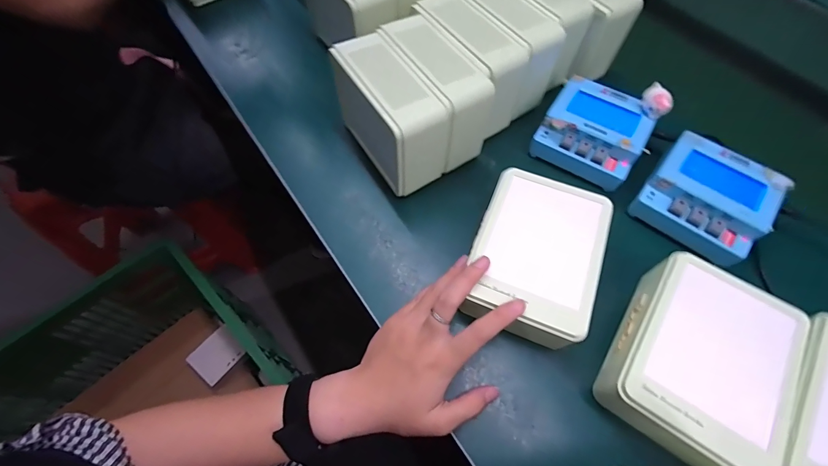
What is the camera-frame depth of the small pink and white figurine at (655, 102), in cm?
37.1
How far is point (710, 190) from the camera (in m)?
0.335
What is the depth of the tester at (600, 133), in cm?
39.6
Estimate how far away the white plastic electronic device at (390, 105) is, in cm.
37.4
